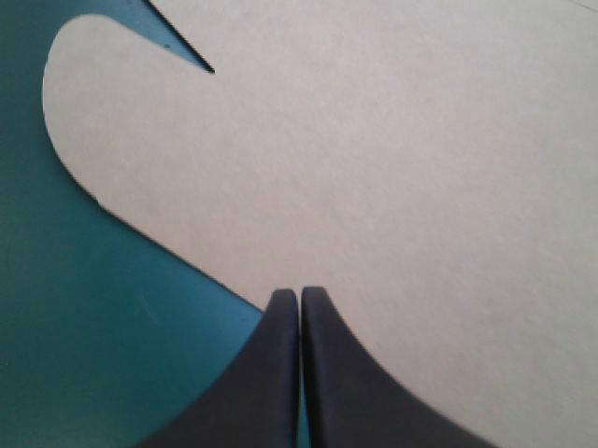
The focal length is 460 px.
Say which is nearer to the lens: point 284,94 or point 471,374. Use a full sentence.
From the camera's viewpoint, the closer of point 284,94 and point 471,374 is point 471,374.

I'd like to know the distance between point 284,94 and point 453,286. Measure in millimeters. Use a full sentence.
The distance separating point 284,94 and point 453,286 is roughly 138 mm.

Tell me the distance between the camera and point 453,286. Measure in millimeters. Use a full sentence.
Judging by eye, point 453,286 is 224 mm from the camera.

